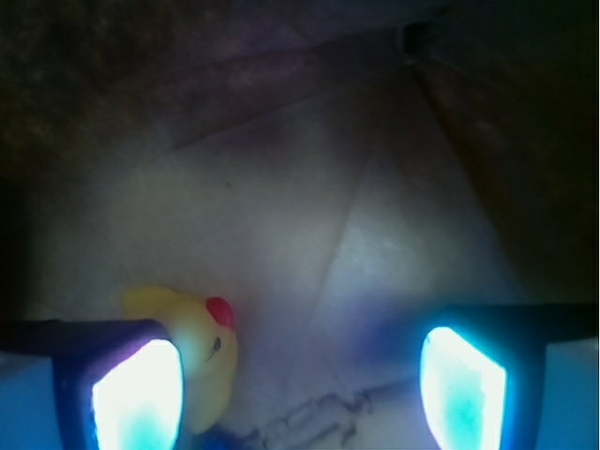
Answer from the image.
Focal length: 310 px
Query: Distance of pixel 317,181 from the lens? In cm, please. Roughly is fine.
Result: I'd estimate 9 cm.
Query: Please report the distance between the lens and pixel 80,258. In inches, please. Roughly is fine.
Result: Close to 3 in.
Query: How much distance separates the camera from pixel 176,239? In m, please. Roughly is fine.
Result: Roughly 0.09 m from the viewpoint.
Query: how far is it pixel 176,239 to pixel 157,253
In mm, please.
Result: About 7 mm apart.
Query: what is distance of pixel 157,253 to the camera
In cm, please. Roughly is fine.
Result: It's 9 cm away.
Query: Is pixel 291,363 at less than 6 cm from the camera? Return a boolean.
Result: false
